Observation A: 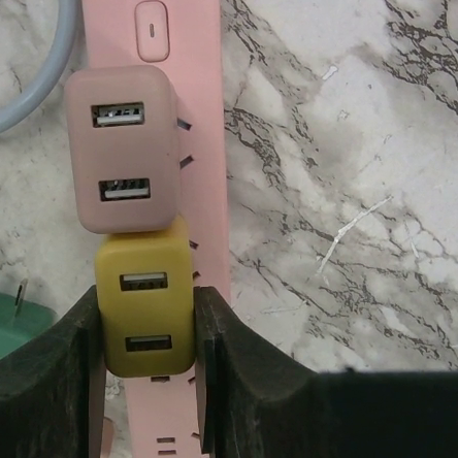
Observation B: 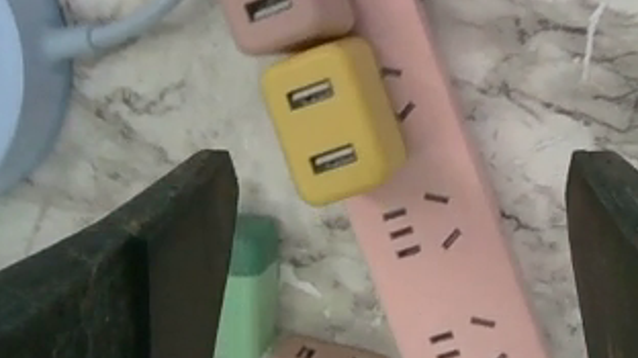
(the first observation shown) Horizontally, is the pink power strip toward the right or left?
left

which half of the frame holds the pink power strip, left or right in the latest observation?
right

